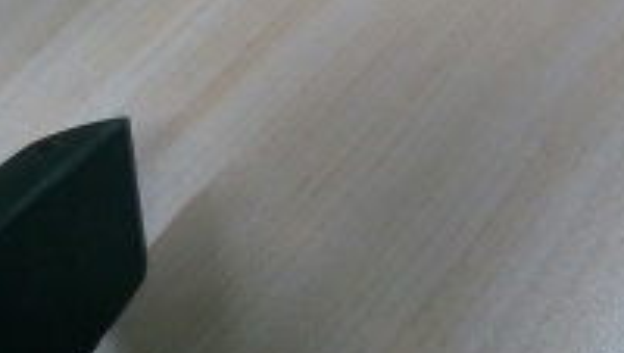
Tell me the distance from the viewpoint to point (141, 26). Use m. About 0.117 meters
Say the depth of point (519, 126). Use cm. About 10.2 centimeters
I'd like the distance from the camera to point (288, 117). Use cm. About 10.8 centimeters
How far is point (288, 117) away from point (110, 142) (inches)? About 1.3 inches
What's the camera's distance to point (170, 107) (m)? About 0.111 meters
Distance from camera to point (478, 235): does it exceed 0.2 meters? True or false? False
